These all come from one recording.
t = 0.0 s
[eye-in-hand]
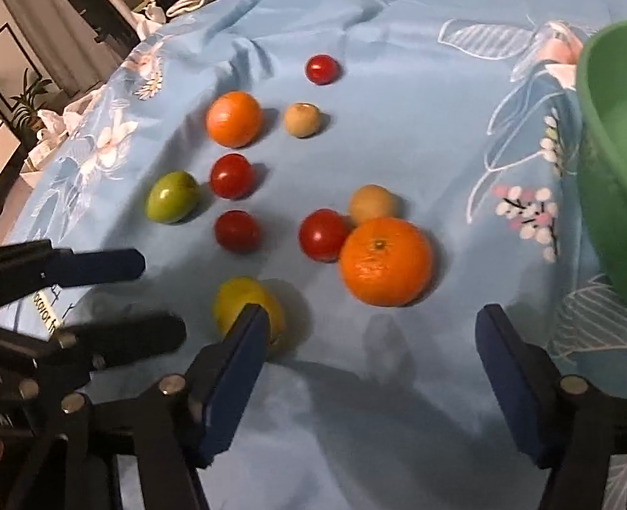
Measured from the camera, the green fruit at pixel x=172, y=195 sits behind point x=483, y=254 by 9.0 cm.
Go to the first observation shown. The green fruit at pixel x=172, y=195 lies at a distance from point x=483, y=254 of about 20.3 cm.
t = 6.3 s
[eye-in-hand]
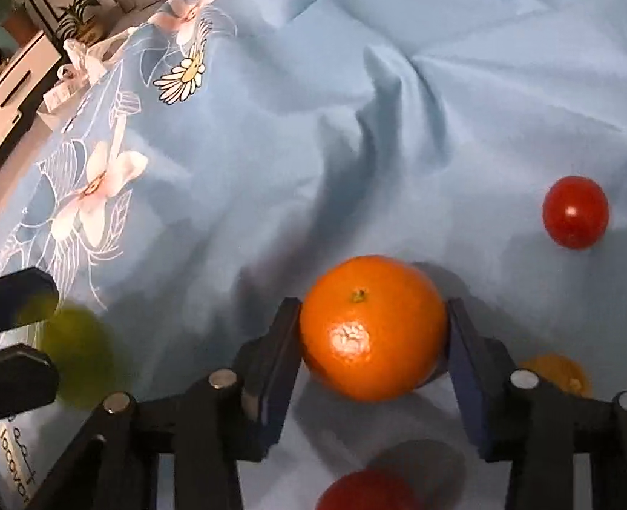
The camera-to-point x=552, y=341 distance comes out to 10.8 cm.
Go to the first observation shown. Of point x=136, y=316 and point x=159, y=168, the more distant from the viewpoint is point x=159, y=168.
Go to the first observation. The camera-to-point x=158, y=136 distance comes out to 34.5 cm.
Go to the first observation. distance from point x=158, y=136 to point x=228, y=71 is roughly 9.9 cm
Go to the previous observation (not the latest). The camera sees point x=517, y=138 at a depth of 16.9 cm.
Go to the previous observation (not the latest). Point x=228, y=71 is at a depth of 31.1 cm.
